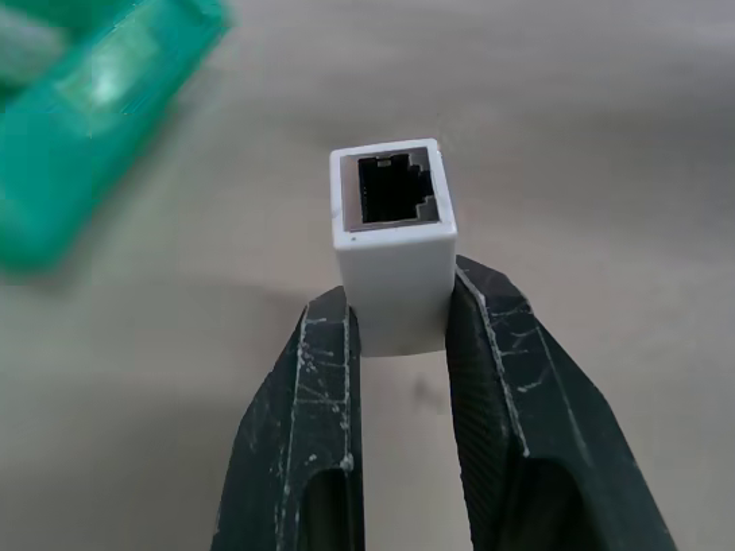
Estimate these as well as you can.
Of the two, point 673,318 and point 445,249, which one is farther back? point 673,318
Is the distance from the camera to point 85,315 greater than the distance to the coupler near 390,240? Return a boolean. true
Please tell me the depth of point 286,438 as seen from the camera. Roughly is fine. ~62 millimeters
Which is nearest the camera out of point 412,303 and point 509,367? point 509,367
Measure the straight-line distance from point 412,303 to the coupler near 390,240. Roughly is fine. ~14 millimeters
